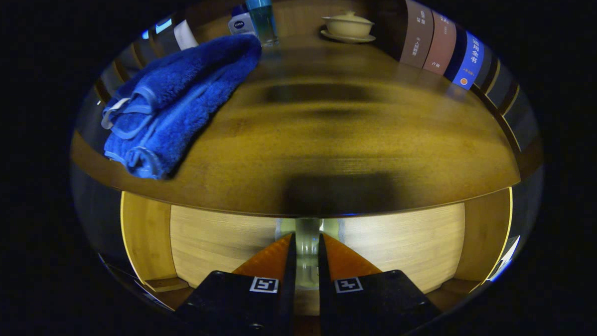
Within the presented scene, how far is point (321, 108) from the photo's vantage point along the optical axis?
108mm

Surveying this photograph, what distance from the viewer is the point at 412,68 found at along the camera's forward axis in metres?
0.131

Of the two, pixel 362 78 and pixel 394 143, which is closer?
pixel 394 143

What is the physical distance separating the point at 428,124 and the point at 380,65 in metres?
0.107

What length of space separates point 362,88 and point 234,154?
4.55 inches

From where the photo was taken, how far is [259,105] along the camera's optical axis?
4.63 inches

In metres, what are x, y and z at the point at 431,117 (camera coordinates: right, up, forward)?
(0.110, 0.050, 0.096)

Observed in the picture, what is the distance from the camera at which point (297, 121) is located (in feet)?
0.344

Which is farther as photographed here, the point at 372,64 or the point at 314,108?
the point at 372,64

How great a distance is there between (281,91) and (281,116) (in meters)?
0.034

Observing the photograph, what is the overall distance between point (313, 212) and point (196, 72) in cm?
14.2

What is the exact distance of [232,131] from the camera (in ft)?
0.358

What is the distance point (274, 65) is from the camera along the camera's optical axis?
15.0 centimetres

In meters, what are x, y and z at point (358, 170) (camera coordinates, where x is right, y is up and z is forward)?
(0.033, -0.002, 0.085)

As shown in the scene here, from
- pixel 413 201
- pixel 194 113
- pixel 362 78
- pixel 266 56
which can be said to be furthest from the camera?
pixel 266 56

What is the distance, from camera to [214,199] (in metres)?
0.089

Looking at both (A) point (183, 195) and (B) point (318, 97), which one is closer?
(A) point (183, 195)

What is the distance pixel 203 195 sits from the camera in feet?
0.297

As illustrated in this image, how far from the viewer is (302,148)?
9.6 cm

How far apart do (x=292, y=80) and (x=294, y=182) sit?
0.110 metres

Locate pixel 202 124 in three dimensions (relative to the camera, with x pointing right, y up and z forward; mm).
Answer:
(-73, 38, 104)

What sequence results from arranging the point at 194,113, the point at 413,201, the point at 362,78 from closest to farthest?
the point at 413,201, the point at 194,113, the point at 362,78

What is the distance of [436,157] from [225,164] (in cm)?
14.1
